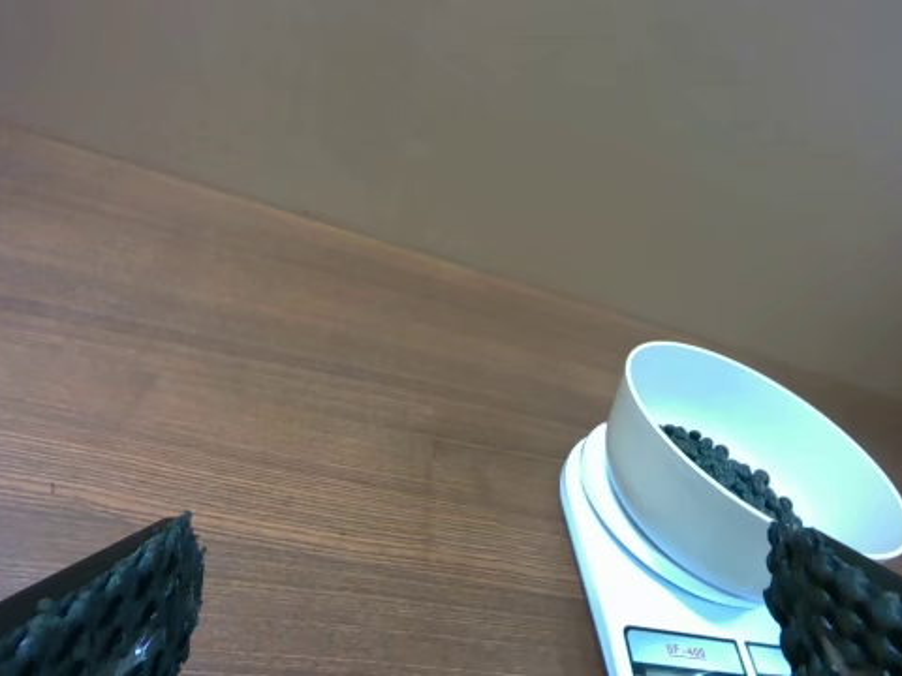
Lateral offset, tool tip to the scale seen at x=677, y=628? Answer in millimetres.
right 89 mm
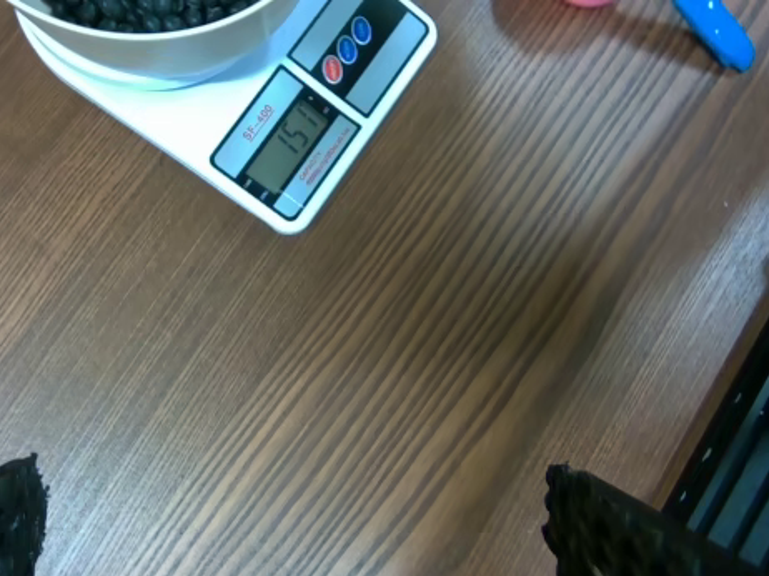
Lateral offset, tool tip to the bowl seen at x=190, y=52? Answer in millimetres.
left 46 mm
